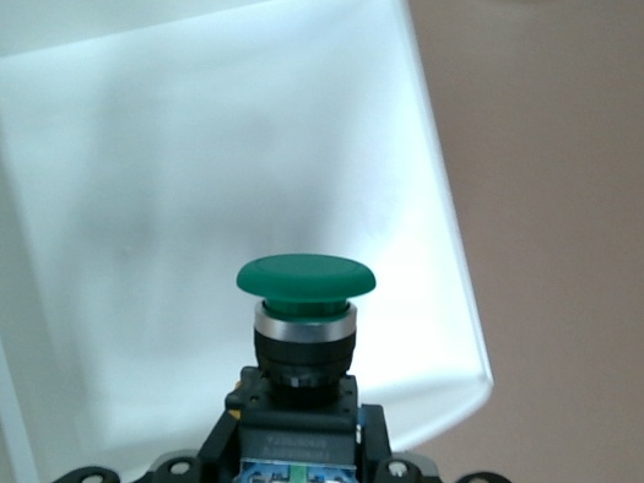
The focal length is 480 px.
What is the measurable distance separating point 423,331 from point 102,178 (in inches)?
8.39

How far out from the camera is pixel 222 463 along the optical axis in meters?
0.124

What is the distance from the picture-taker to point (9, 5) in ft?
0.855

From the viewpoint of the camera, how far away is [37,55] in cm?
28.8

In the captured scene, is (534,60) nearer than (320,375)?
No

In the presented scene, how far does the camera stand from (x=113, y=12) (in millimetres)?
277

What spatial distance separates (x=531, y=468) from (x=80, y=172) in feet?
1.185

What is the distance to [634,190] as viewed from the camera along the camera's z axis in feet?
1.074

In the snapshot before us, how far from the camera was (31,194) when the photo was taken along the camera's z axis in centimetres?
28.5

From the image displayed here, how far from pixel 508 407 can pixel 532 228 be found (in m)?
0.128

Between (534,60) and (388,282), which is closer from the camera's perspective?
(388,282)

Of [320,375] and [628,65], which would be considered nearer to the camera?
[320,375]

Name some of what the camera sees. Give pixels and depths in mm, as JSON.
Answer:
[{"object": "button", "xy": [306, 332], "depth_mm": 126}]

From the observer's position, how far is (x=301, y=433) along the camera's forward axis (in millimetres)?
124

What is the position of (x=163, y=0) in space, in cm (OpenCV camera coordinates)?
(-9.0, -13.7, 27.6)

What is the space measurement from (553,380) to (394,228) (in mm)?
167

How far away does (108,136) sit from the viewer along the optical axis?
28.7cm

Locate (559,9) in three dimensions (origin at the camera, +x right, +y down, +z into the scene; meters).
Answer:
(0.166, -0.162, 0.330)
